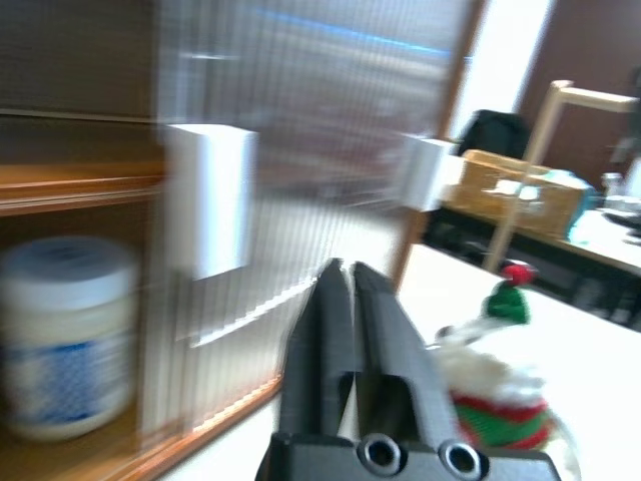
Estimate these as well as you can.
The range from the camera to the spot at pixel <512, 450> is 2.4 in.
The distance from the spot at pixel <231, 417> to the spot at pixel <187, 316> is 4.0 in.
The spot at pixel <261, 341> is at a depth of 10.3 in.
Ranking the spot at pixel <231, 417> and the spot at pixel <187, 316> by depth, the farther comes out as the spot at pixel <231, 417>.
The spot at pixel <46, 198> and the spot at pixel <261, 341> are 6.3 in apart.
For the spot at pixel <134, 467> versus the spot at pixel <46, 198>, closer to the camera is the spot at pixel <46, 198>.
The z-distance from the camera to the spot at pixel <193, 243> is 6.3 in.
